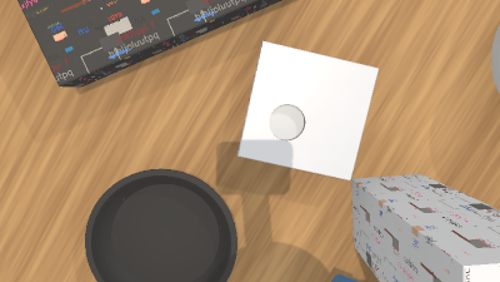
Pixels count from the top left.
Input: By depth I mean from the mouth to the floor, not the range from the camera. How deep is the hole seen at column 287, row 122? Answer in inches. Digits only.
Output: 0.3
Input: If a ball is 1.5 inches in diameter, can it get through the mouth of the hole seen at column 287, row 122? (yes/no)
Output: no
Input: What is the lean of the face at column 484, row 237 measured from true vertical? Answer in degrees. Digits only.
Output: 0
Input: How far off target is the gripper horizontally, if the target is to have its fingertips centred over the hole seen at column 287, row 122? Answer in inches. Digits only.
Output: 2.1
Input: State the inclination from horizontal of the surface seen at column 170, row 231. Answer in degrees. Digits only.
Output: 0
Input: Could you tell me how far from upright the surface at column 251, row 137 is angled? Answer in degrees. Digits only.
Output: 90
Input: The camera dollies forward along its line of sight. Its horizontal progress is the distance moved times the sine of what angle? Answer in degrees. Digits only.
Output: 5
